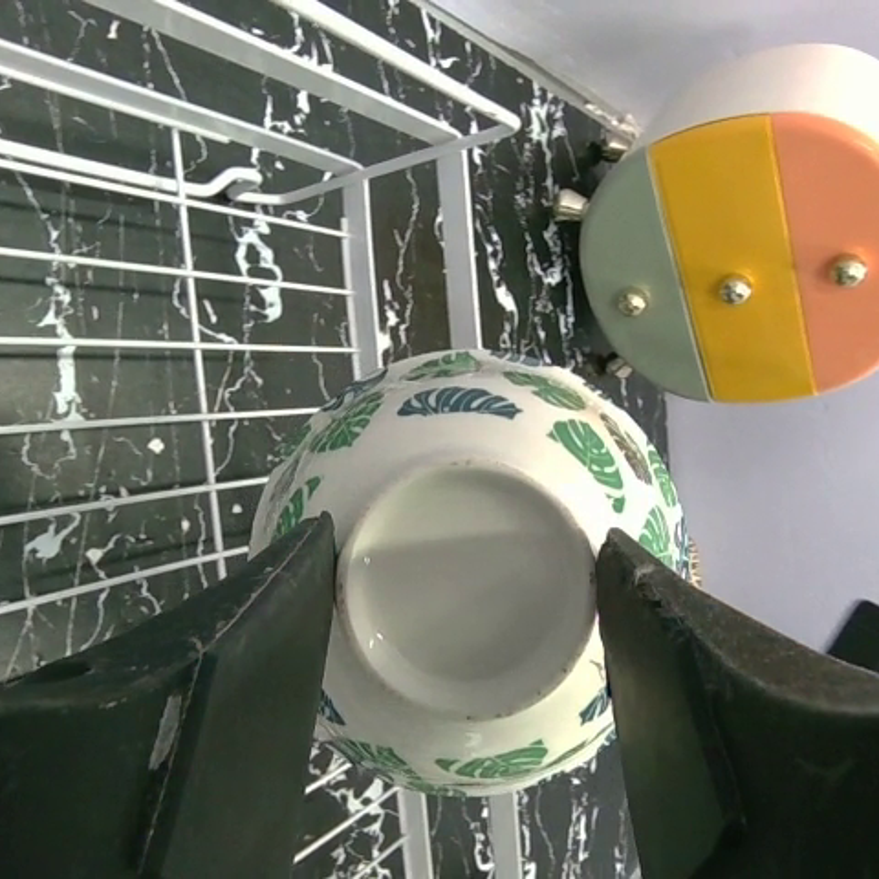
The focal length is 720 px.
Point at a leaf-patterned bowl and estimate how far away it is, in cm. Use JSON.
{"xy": [477, 475], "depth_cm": 14.5}
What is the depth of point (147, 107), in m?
0.239
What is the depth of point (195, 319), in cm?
30.9
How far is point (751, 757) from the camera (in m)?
0.063
